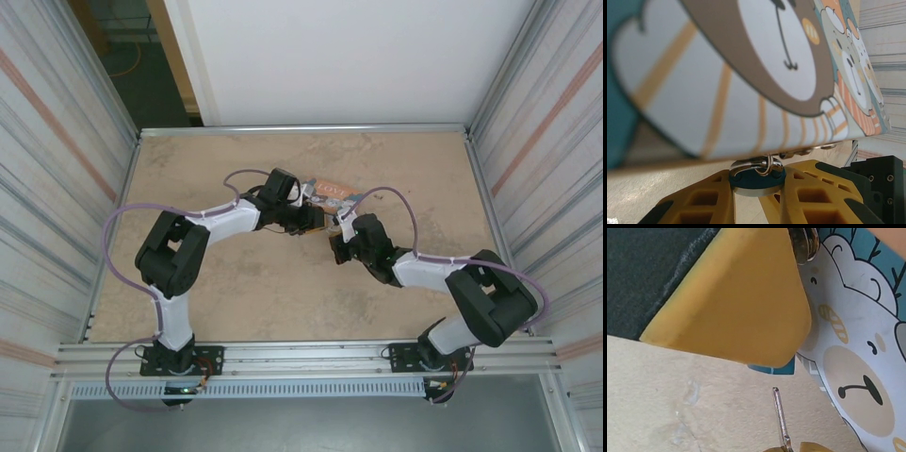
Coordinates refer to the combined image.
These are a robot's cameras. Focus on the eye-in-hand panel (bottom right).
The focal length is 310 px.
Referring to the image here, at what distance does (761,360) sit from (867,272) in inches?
1.21

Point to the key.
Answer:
[780, 419]

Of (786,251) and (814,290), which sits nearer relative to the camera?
(786,251)

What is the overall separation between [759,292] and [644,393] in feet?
0.481

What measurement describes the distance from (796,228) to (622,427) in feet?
0.496

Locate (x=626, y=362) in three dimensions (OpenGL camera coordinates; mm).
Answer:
(-80, -14, -201)

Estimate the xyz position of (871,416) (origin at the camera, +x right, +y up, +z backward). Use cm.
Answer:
(3.1, -2.1, -8.1)

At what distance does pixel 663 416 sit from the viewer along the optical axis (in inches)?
6.94

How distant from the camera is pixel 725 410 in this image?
0.553ft

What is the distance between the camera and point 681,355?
19.3 cm

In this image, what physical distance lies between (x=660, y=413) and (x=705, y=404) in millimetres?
26

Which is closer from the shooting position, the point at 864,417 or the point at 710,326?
the point at 710,326

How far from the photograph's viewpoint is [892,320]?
0.062 metres

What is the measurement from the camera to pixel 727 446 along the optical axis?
159 mm

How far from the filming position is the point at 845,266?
7.1 centimetres

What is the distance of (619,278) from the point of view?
0.050m

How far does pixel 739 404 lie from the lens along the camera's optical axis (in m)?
0.168

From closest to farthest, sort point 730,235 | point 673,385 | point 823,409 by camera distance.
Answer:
1. point 730,235
2. point 823,409
3. point 673,385
